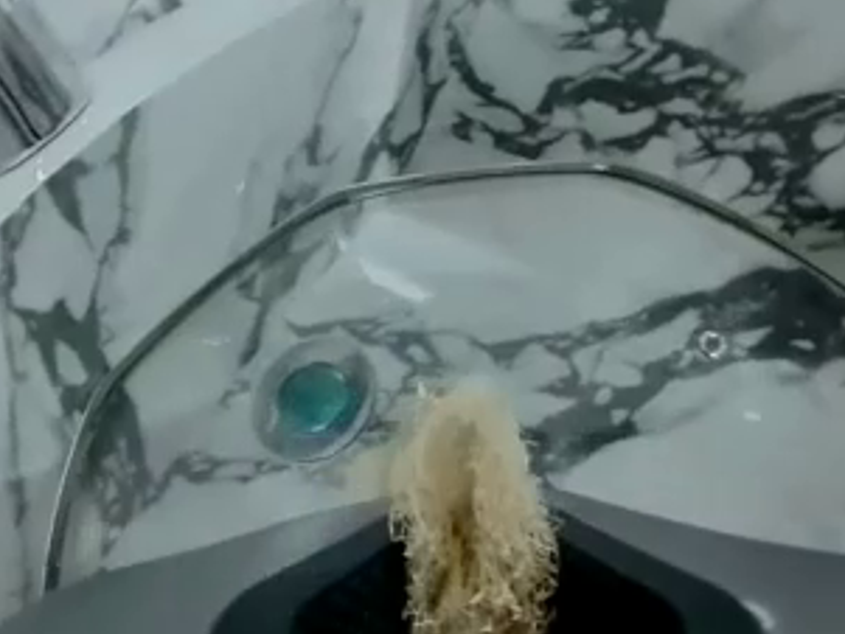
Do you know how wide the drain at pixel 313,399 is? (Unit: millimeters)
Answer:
The drain at pixel 313,399: about 60 mm.
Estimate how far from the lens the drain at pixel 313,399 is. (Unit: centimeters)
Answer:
Looks like 18.2 cm.
